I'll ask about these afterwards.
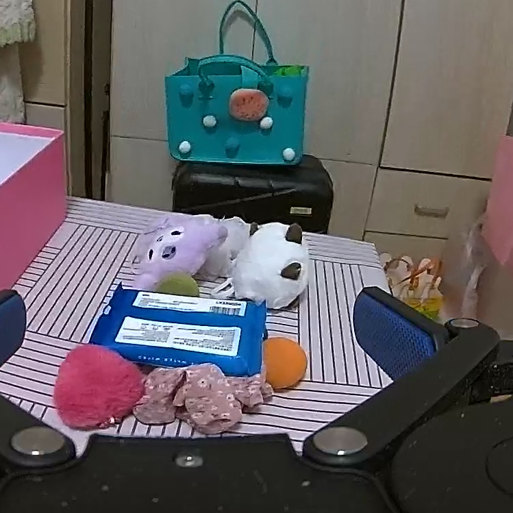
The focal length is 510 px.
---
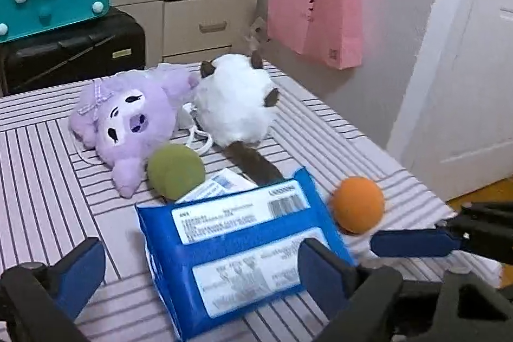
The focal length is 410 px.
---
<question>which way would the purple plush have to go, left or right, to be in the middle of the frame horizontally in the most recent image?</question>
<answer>Right.</answer>
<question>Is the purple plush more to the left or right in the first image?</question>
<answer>Left.</answer>
